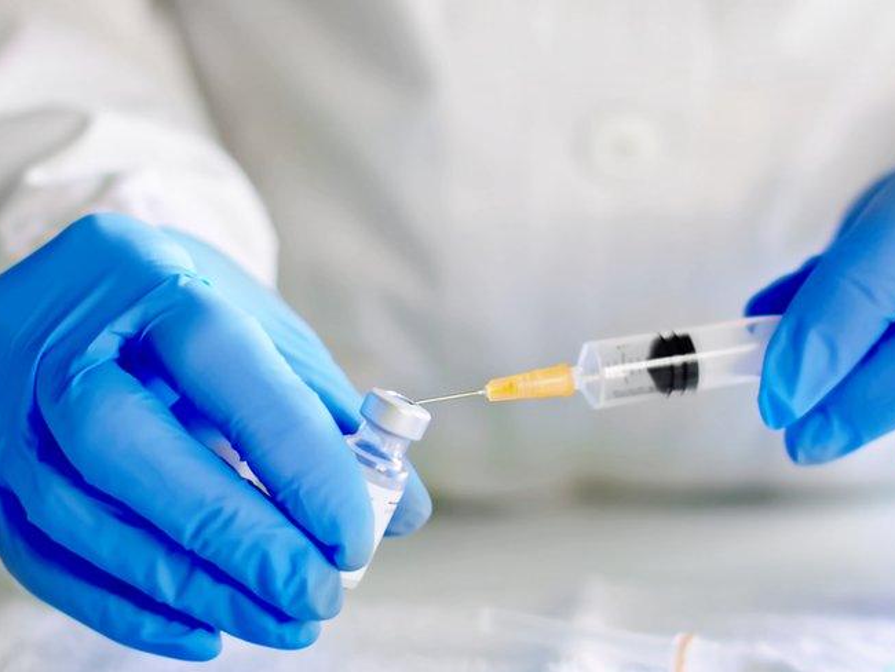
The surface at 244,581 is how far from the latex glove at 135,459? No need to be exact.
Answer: approx. 3 cm
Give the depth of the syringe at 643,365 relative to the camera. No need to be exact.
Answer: approx. 45 cm
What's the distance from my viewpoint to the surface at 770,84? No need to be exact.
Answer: approx. 52 cm
